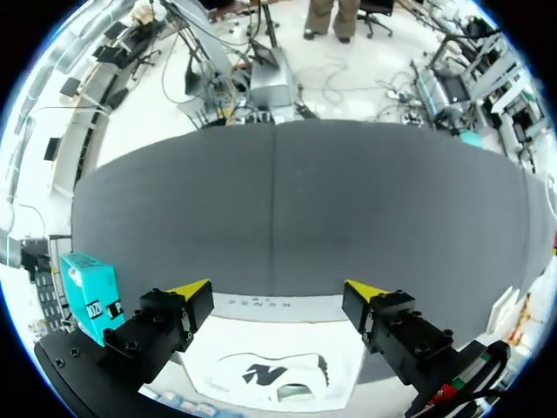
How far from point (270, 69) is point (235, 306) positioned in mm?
1187

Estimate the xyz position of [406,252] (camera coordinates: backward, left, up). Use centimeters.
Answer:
(-31.7, -27.2, -8.4)

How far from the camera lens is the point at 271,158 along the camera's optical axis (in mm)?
374

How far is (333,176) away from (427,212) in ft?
0.78

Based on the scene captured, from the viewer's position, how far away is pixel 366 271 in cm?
32.9

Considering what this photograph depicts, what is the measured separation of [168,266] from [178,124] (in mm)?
1458

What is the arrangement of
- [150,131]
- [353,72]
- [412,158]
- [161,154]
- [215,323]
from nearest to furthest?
[412,158] < [215,323] < [161,154] < [353,72] < [150,131]

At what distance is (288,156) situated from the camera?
1.209 ft

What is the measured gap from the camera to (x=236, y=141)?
15.32 inches

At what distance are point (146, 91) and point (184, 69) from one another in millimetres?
642

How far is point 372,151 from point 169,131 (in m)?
1.69

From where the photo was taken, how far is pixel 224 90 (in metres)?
1.08

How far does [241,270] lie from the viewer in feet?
1.20

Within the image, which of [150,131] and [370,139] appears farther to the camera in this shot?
[150,131]

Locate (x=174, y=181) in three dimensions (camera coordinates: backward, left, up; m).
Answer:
(-0.406, 0.264, 0.081)

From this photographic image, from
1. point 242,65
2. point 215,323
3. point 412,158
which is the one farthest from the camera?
point 242,65

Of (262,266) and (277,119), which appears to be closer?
(262,266)

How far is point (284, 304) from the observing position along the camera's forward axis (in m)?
0.31

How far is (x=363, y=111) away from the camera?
3.547 feet

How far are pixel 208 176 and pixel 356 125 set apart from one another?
35.4 cm

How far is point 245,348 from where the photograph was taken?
35.0 centimetres

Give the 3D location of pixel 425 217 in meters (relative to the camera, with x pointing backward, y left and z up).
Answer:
(-0.315, -0.325, -0.008)
